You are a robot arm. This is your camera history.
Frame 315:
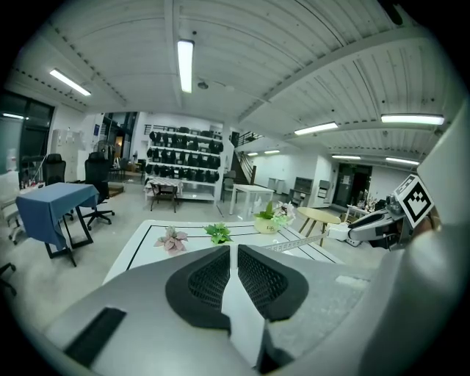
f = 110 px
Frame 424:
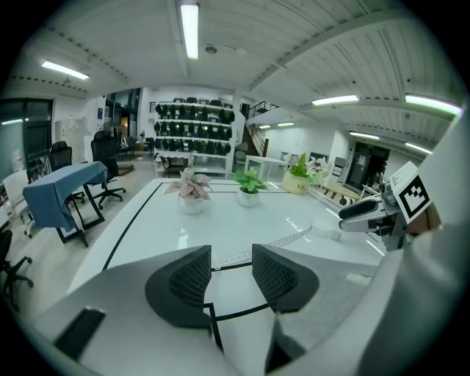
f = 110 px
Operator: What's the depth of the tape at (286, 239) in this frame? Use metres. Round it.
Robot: It's 0.2 meters away.
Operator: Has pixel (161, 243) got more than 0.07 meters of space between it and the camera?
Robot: Yes.
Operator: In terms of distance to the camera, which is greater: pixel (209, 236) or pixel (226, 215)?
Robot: Looks like pixel (226, 215).
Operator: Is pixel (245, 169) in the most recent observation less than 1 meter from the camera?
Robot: No.
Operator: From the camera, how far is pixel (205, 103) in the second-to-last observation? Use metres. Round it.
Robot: Estimated at 2.7 meters.
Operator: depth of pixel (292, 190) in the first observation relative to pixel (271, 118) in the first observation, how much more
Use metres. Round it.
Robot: By about 1.7 meters.
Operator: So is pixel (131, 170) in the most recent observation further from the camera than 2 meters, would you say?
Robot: Yes.
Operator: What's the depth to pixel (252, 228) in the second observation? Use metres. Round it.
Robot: Roughly 0.2 meters from the viewpoint.
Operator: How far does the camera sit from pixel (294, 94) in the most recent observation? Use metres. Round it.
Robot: Looks like 2.5 meters.
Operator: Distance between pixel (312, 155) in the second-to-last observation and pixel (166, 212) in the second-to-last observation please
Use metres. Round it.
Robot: Looks like 5.5 meters.
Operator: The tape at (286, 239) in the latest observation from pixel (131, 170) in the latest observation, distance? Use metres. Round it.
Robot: Around 4.2 meters, point to point.
